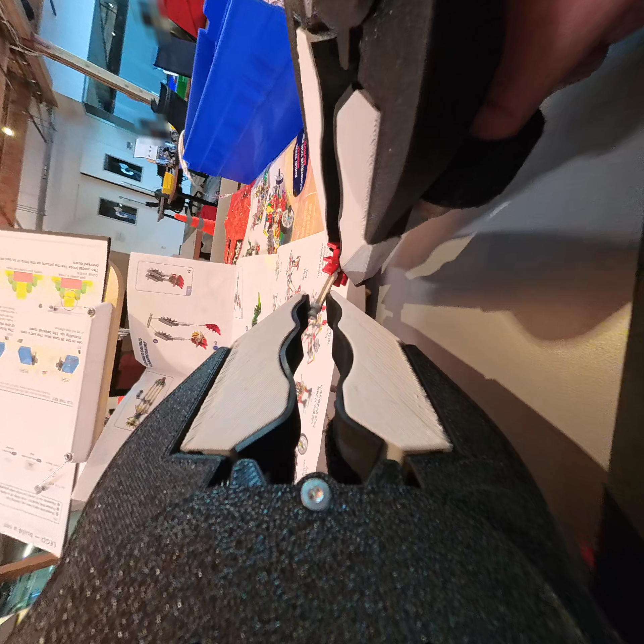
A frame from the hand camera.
1. Tell me which of the spot at [212, 302] and the spot at [124, 499] sits nearer to the lens.
spot at [124, 499]
2. If you measured from the camera, would the spot at [405, 158] or the spot at [56, 461] be closer?
spot at [405, 158]
3. What's the camera's distance to the spot at [93, 591]? Use cm. Digits only.
4.0
4. Which one is closer to the lens, the spot at [637, 55] or the spot at [60, 365], in this image?
spot at [637, 55]
5. Now find how far the spot at [637, 55] is from the spot at [124, 499]. Use cm. Digits only.
19.9
6. Measure the spot at [60, 365] to the spot at [56, 461], straight line. Use cm. Digits only.
13.1
